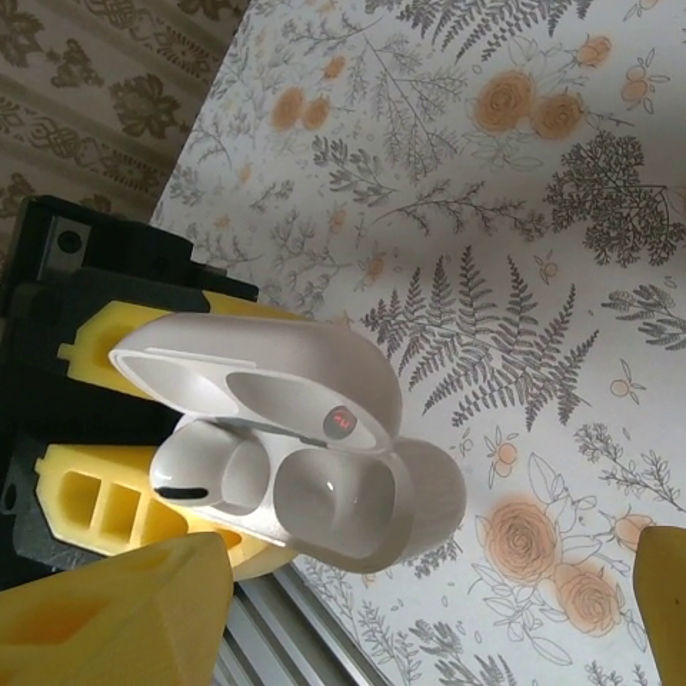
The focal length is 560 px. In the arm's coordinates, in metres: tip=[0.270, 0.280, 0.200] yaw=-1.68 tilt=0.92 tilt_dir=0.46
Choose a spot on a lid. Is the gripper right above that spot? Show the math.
Lid: pixel (252, 365)
Where the gripper would land: (432, 555)
Error right in the picture ≈ -0.008 m
Error up in the picture ≈ 0.027 m
Picture right, in the arm's axes = (cos(yaw), sin(yaw)) = (cos(-1.68), sin(-1.68)) = (-0.109, -0.994)
Picture up, in the arm's axes = (-sin(yaw), cos(yaw)) = (0.994, -0.109)
Move = error right × picture right + error up × picture up = -0.008 × (-0.109, -0.994) + 0.027 × (0.994, -0.109) = (0.028, 0.005) m
Target = tip + move = (0.270, 0.280) + (0.028, 0.005) = (0.298, 0.285) m
Length of the move = √(0.028² + 0.005²) = 0.028 m
Lined up (within 0.02 m)? 0.028 ≥ 0.02, so no
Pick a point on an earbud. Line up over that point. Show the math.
Earbud: pixel (200, 479)
Where the gripper would land: (432, 555)
Error right in the picture ≈ -0.035 m
Error up in the picture ≈ 0.013 m
Picture right, in the arm's axes = (cos(yaw), sin(yaw)) = (cos(-1.68), sin(-1.68)) = (-0.109, -0.994)
Picture up, in the arm's axes = (-sin(yaw), cos(yaw)) = (0.994, -0.109)
Move = error right × picture right + error up × picture up = -0.035 × (-0.109, -0.994) + 0.013 × (0.994, -0.109) = (0.017, 0.033) m
Target = tip + move = (0.270, 0.280) + (0.017, 0.033) = (0.287, 0.313) m
Length of the move = √(0.017² + 0.033²) = 0.037 m
Lined up before moving (within 0.02 m)? 0.037 ≥ 0.02, so no
